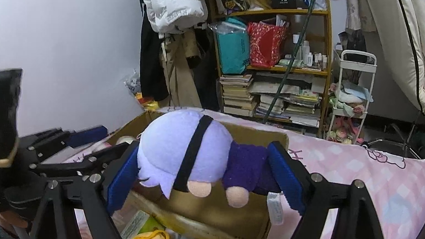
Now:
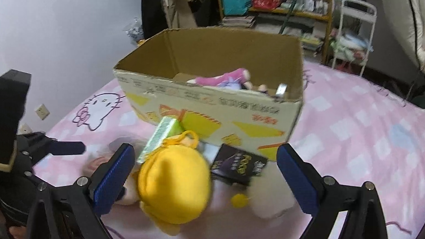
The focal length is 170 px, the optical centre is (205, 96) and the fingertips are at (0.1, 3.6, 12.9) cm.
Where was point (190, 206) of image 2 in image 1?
out of view
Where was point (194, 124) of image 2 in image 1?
[166, 224]
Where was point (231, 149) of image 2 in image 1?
out of view
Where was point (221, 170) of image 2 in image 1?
out of view
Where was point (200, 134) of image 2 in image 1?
[173, 230]
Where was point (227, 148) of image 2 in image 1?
out of view
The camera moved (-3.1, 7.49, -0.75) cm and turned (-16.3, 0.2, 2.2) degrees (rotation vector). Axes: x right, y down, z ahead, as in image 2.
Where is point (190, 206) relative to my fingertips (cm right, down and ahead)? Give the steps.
In image 1: out of view, so can't triangulate
Estimated depth ≈ 14.3 cm
Right of the camera ≈ -1.6 cm
Down from the camera ≈ 11.1 cm
Offset = (right, down, depth) - fingertips = (-1.6, 11.1, 14.3) - (0.1, 3.6, 12.9) = (-1.7, 7.5, 1.4) cm
Is that point where the fingertips would close? no
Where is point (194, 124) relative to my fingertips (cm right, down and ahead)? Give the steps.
In image 1: (166, 224)
Lens distortion: too large to triangulate
Estimated depth ≈ 21.2 cm
Right of the camera = (x - centre x) · depth / focal length = (194 - 205) · 21.2 / 170 = -1.4 cm
Down from the camera = (y - centre y) · depth / focal length = (124 - 96) · 21.2 / 170 = 3.5 cm
Offset = (right, down, depth) - fingertips = (-1.4, 3.5, 21.2) - (0.1, 3.6, 12.9) = (-1.5, -0.1, 8.3) cm
Is that point where the fingertips would close? no
